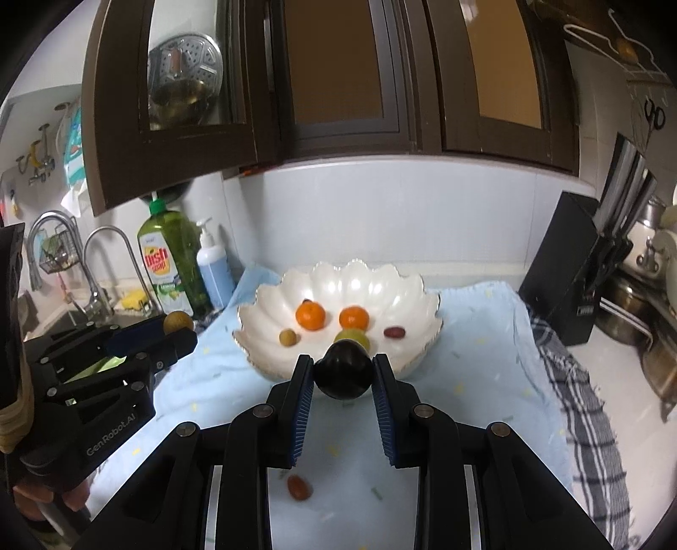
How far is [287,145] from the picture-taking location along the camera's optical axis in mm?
519

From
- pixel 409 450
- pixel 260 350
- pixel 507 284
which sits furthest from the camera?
pixel 507 284

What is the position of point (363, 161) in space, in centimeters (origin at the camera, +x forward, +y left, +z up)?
(39.8, -3.6, 21.7)

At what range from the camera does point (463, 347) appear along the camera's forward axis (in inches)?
13.64

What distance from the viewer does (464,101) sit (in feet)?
1.18

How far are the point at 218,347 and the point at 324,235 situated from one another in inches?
10.77

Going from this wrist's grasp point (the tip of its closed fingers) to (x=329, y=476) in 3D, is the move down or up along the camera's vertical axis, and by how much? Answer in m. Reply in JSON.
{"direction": "down", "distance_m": 0.146}

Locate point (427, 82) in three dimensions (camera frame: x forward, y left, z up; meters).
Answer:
(0.352, -0.161, 0.391)

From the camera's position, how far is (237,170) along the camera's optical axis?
1.476 ft

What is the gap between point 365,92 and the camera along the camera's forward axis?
0.45m

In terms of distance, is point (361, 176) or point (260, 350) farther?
point (361, 176)

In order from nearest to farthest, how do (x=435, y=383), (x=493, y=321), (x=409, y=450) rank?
(x=409, y=450) < (x=435, y=383) < (x=493, y=321)

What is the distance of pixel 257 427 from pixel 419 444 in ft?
0.16

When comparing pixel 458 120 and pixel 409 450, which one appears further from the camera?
pixel 458 120

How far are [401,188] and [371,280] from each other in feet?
0.56

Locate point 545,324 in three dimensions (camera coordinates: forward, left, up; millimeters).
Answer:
(337, -339, -56)

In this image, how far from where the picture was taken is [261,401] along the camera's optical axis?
0.30 m

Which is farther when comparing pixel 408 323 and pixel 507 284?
pixel 507 284

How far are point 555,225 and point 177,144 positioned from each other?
0.55 metres

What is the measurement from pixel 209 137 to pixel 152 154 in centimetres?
10.1

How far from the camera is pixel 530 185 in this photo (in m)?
0.36

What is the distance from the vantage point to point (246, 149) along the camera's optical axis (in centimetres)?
36.1

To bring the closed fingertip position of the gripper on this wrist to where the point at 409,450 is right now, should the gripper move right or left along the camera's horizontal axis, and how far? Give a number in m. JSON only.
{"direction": "right", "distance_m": 0.019}

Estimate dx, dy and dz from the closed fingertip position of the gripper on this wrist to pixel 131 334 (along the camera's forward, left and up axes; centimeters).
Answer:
(0.3, 14.4, 0.7)

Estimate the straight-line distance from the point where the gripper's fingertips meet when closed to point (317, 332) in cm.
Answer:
28.0

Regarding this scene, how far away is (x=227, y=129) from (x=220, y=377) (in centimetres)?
36.8

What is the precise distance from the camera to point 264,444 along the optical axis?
0.07 meters
